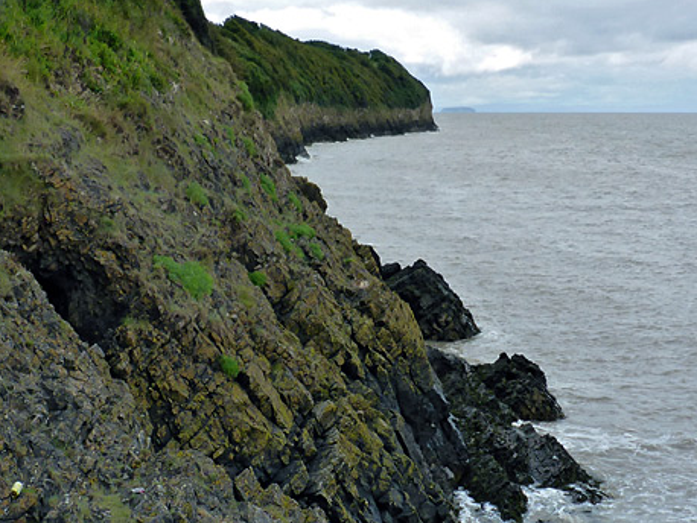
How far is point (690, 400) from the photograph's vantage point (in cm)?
2341

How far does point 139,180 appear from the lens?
13.9m

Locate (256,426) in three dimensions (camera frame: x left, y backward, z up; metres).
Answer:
(1.17, -11.15, -2.12)

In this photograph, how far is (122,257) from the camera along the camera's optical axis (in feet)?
38.0

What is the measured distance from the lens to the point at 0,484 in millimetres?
8012

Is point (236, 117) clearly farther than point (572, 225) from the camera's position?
No

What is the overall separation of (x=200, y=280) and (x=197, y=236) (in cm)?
149

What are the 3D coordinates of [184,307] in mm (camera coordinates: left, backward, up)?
(2178, -11836, -642)

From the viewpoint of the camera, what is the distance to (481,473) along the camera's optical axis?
18.0 m

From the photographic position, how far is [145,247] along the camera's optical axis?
12172 mm

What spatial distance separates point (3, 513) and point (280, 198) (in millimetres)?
11278

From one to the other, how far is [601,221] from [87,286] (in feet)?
156

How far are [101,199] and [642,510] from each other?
1214cm

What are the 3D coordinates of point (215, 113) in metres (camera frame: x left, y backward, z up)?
(2.74, -18.67, 3.01)

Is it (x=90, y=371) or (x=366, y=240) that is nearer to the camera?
(x=90, y=371)

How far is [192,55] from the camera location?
68.6ft

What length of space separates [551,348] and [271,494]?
1923 centimetres

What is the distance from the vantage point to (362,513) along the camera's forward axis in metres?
12.2

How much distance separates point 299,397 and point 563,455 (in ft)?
28.3

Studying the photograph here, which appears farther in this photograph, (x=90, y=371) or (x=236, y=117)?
(x=236, y=117)

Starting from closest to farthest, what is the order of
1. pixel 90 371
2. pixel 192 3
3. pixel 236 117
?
pixel 90 371, pixel 236 117, pixel 192 3

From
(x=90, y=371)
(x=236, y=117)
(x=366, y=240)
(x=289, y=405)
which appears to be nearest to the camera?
(x=90, y=371)

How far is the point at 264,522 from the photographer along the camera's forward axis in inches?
369
